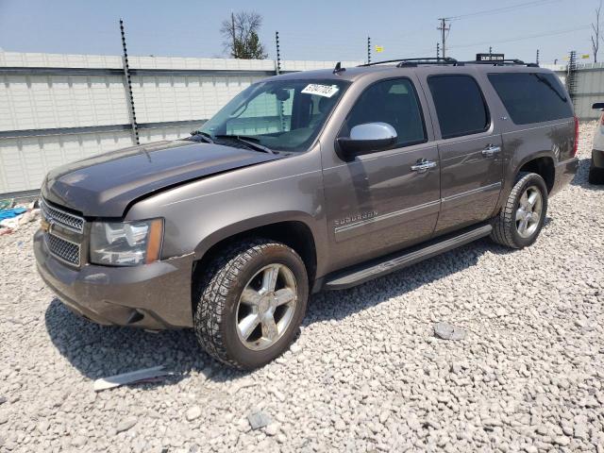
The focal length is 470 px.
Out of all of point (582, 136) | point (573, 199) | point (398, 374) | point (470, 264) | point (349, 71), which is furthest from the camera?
point (582, 136)

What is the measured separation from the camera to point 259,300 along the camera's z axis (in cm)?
298

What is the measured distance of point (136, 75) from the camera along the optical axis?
8281 millimetres

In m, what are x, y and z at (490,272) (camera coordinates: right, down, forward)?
(1.79, 0.43, 4.48)

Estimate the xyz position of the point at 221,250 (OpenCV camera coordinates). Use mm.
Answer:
(-494, 147, 2893)

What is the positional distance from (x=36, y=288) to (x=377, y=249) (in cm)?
316

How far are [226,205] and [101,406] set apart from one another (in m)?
1.38

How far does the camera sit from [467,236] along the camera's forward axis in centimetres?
435

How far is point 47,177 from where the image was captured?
10.9ft

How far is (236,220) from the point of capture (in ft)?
9.01

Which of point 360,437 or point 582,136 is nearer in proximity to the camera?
point 360,437

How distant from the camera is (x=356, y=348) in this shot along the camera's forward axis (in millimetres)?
3262

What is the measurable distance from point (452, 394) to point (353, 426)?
2.14 feet

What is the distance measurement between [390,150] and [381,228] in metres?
0.59

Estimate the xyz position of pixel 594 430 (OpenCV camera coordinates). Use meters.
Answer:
(1.51, 1.06, 2.45)

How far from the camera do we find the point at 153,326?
2729 mm

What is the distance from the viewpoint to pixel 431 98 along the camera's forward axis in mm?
3885

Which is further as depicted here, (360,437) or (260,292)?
(260,292)

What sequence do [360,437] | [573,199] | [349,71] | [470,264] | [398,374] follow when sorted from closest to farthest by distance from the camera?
[360,437]
[398,374]
[349,71]
[470,264]
[573,199]

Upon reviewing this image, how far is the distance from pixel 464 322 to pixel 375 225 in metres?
1.02

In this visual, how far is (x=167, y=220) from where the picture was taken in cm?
254

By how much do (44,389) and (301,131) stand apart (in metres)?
2.35

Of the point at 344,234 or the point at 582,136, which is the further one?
the point at 582,136
